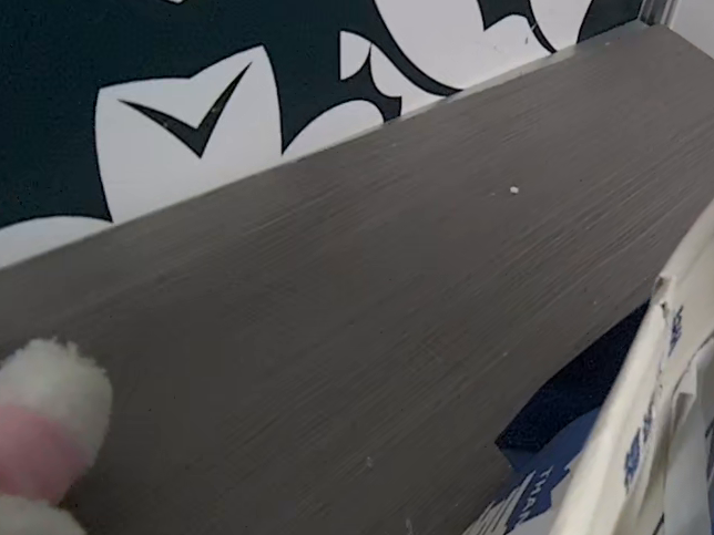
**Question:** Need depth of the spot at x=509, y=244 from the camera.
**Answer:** 55.5 cm.

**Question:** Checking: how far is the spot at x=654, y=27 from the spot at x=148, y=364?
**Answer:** 66.3 cm.

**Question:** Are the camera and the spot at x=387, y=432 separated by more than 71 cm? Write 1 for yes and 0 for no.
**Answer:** 0

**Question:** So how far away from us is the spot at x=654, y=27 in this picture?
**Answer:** 83.6 cm.

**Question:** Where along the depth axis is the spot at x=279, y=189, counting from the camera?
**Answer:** 57.1 cm.

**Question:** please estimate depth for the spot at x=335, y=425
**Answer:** 43.4 cm.

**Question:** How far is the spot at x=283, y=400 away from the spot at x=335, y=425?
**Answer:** 3.1 cm.

